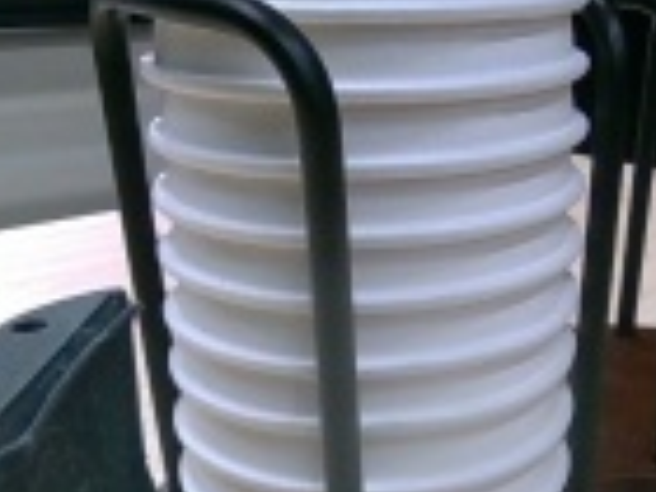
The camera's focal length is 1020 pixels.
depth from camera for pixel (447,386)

Somewhere near 18.4 cm.

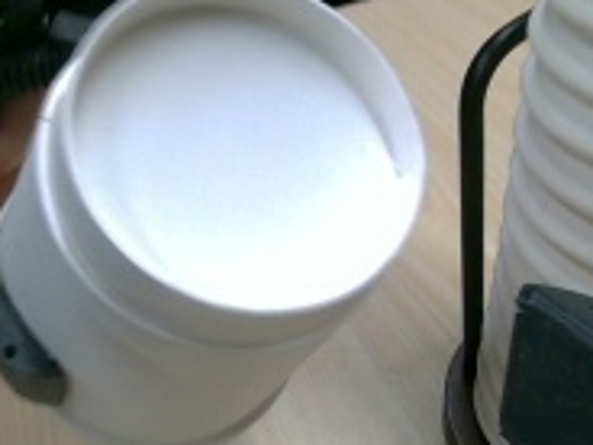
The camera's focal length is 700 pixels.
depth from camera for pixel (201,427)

Somewhere near 15.1 cm.

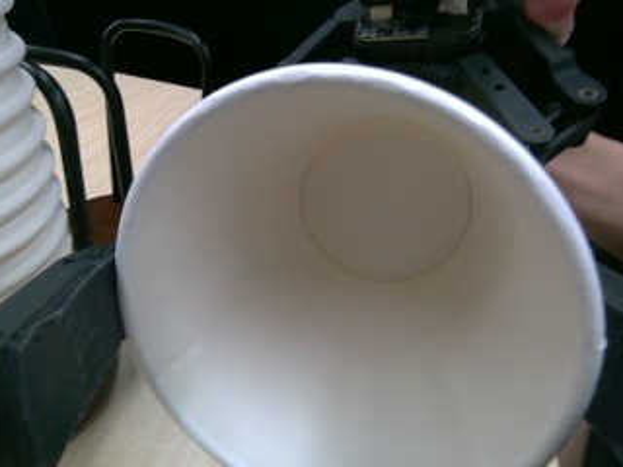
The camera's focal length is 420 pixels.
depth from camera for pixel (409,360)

Somewhere near 8.7 cm.

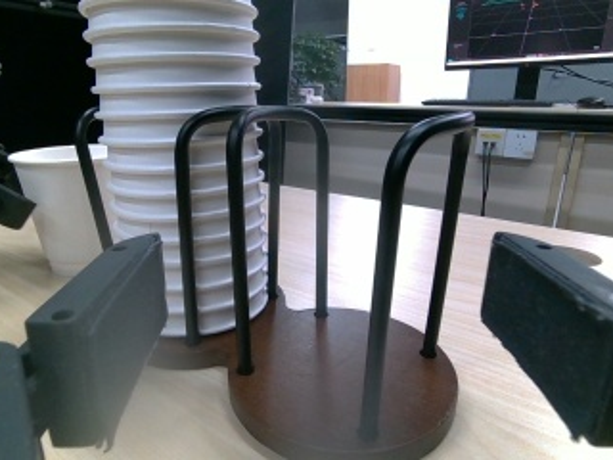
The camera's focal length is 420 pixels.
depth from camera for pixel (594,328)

Somewhere near 7.1 cm.

